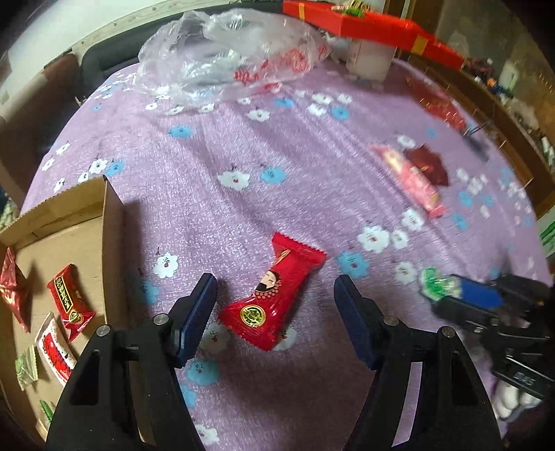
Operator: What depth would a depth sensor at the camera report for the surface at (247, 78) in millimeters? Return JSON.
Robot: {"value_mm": 207}
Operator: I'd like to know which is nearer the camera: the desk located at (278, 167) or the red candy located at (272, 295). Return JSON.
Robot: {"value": "red candy"}
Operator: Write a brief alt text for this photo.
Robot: Robot gripper above a wrapped candy on a floral tablecloth
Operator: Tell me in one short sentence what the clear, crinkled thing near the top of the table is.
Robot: It looks like a clear plastic bag with some red-patterned items in or behind it.
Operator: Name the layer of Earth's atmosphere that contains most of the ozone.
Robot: The stratosphere
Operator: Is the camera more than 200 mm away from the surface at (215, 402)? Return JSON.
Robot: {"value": false}
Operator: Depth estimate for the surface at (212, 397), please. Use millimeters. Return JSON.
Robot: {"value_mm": 93}
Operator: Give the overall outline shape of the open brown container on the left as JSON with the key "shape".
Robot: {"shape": "rectangular"}
